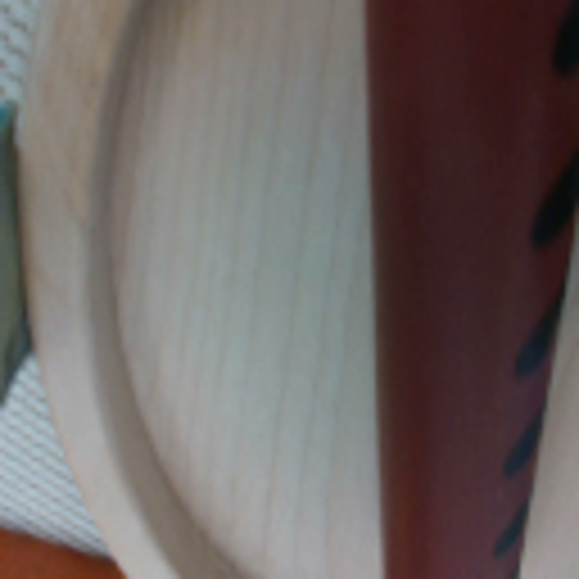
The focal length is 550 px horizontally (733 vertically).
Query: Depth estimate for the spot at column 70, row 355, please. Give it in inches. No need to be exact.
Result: About 3 in.
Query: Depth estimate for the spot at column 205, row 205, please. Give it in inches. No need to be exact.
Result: About 3 in.
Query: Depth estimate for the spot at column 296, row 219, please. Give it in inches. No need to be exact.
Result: About 3 in.
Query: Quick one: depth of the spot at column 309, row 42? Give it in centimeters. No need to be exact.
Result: About 6 cm.
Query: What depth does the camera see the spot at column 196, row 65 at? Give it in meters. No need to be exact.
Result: About 0.06 m.
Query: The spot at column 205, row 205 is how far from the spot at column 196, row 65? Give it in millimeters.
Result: About 12 mm.
